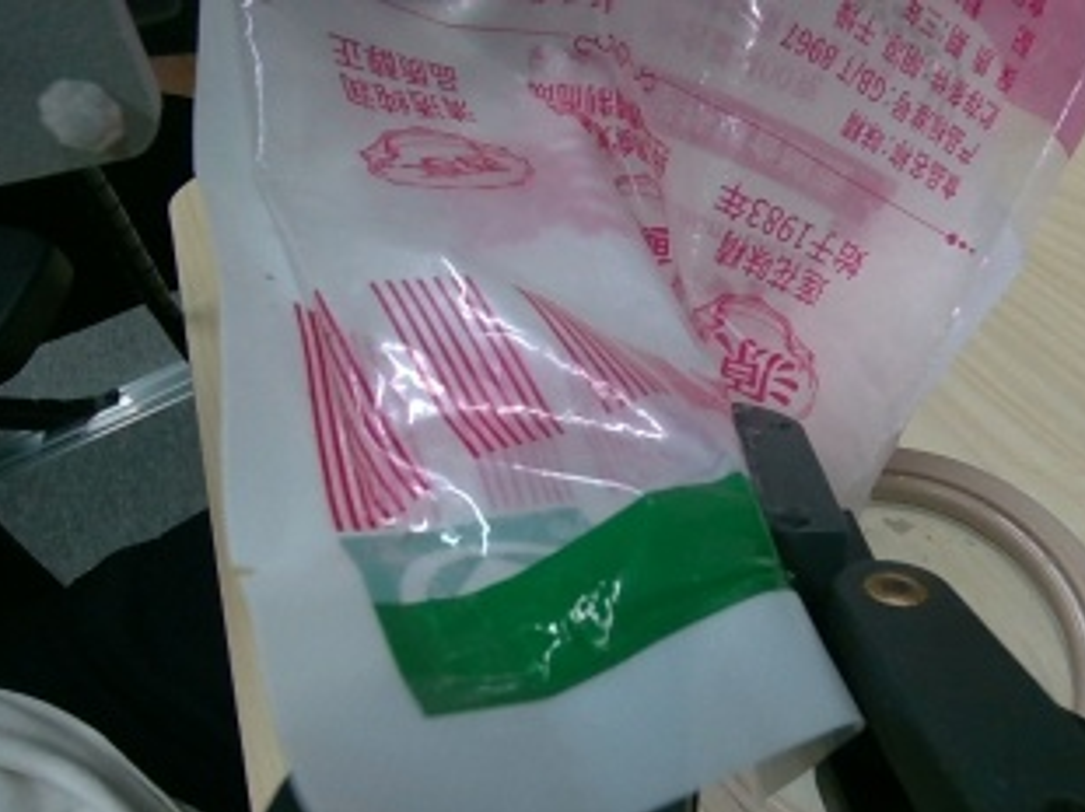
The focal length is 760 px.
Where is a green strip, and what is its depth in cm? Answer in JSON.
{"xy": [498, 645], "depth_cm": 6.4}
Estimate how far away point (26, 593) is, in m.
0.450
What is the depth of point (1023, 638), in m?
0.137
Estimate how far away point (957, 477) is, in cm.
14.2
